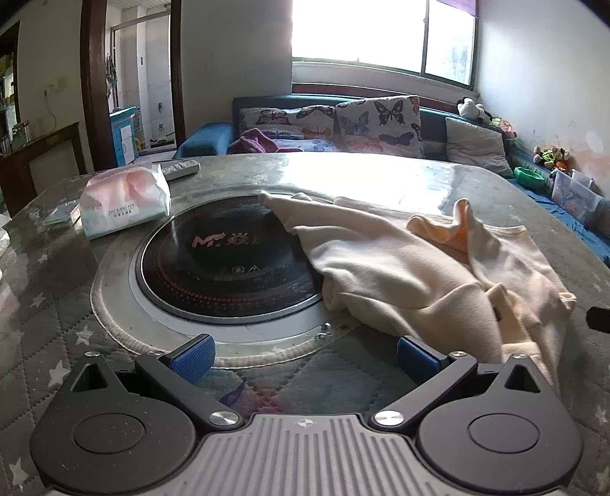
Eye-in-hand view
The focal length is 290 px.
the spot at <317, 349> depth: 8 in
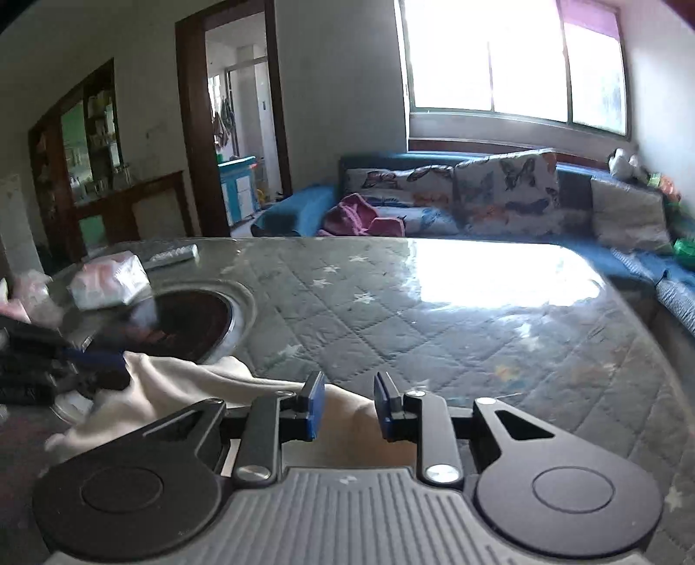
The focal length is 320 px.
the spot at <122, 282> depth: 17 in
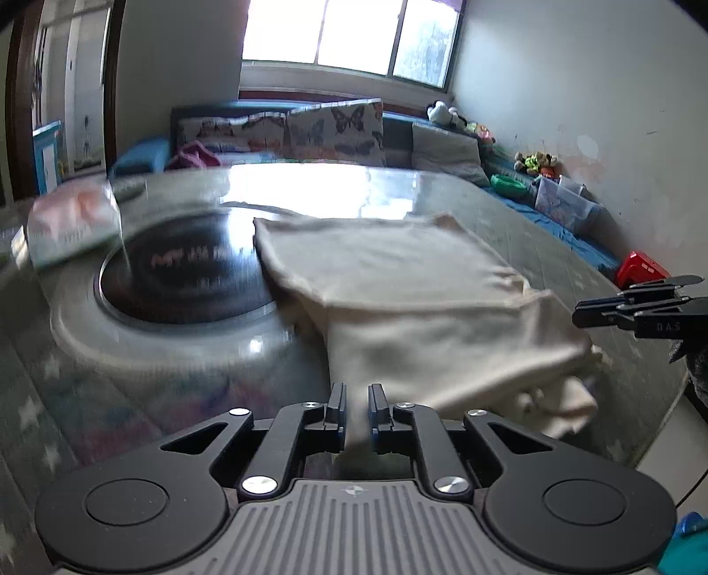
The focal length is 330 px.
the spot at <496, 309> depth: 11 in
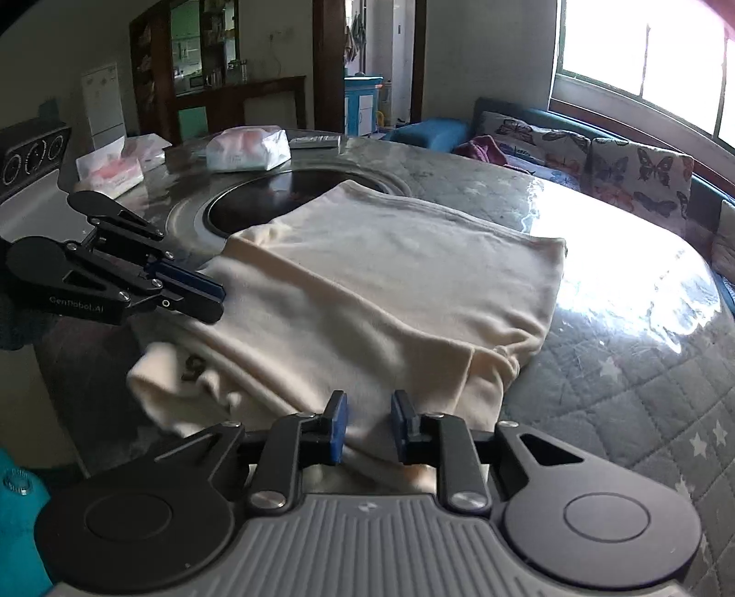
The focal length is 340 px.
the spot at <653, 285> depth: 12 in
